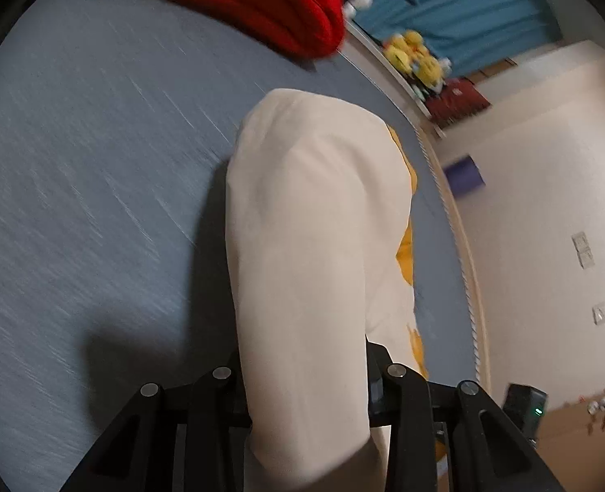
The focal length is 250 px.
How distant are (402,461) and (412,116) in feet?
4.610

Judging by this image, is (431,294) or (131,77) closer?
(131,77)

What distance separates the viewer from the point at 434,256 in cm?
61.6

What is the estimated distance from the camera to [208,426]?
0.051m

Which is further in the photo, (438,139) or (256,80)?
(438,139)

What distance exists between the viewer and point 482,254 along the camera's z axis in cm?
107.2

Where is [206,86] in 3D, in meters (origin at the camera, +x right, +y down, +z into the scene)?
(-0.120, -0.199, 0.249)

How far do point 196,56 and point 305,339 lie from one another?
395mm

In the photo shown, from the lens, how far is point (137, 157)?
162 mm

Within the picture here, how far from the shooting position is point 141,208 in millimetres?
158

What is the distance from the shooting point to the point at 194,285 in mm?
171

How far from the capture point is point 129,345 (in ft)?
0.406

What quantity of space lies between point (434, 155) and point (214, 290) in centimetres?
121.4

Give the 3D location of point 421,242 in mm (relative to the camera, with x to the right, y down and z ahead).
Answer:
(299, -11, 580)

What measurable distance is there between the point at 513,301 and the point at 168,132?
1.380 metres

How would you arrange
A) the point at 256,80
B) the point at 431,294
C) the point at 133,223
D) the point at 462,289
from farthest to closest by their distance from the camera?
the point at 462,289 > the point at 431,294 > the point at 256,80 > the point at 133,223

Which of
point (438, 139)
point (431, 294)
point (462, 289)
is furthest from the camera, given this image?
point (438, 139)

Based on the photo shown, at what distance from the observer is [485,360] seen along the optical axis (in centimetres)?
66.2

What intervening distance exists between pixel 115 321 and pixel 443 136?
1.565m

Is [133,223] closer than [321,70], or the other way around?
[133,223]

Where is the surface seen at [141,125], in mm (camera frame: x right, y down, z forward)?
(-145, -110, 172)

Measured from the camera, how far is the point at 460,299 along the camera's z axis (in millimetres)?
693

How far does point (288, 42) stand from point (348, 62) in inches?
21.86
